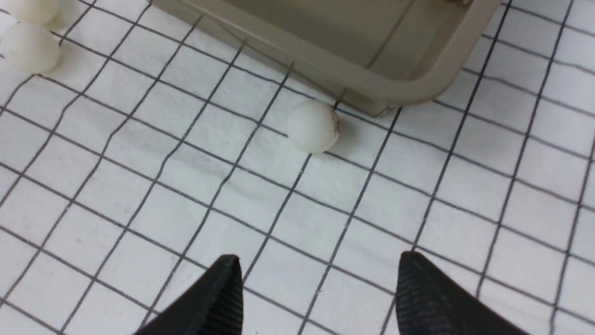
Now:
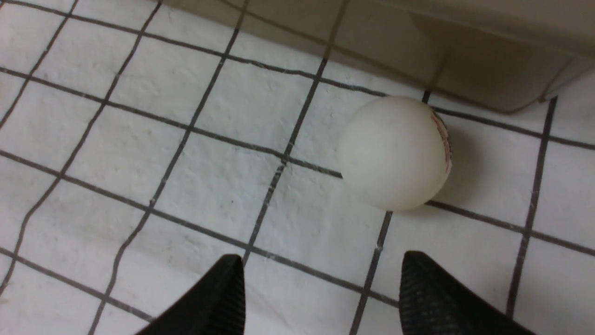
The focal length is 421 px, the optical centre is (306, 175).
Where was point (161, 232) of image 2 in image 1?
[188, 152]
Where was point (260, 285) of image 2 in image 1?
[239, 184]
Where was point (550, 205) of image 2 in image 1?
[384, 161]
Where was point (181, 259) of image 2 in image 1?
[198, 167]
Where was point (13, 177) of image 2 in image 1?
[99, 114]
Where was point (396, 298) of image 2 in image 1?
[306, 195]
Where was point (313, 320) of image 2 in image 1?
[264, 201]
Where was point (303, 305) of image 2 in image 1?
[260, 194]
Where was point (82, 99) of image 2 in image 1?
[142, 76]
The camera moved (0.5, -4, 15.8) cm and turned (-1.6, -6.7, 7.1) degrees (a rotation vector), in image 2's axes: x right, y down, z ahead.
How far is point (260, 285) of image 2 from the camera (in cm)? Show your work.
Match in image 1: (239, 184)
Lens distortion: small
Without the rotation = (239, 184) rotated by (1.6, 6.7, -7.1) degrees = (290, 177)
Parallax in y = 177 - 285 = -108 px
Pixels from centre = 177 - 175 = 2 px
Depth = (focal length * move down - pixels from centre * move ahead) / parallax = (421 * (-4) - 2 * 15.8) / (-108) = (-1684 - 31.6) / (-108) = -1715.6 / (-108) = 15.9 cm
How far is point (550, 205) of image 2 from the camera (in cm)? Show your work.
Match in image 1: (384, 161)
Lens distortion: small
Without the rotation = (384, 161) rotated by (1.6, 6.7, -7.1) degrees = (433, 136)
Parallax in x = 433 - 550 = -117 px
Pixels from centre = 433 - 306 = 127 px
Depth = (focal length * move right - pixels from centre * move ahead) / parallax = (421 * 0.5 - 127 * 15.8) / (-117) = (210.5 - 2006.6) / (-117) = -1796.1 / (-117) = 15.4 cm
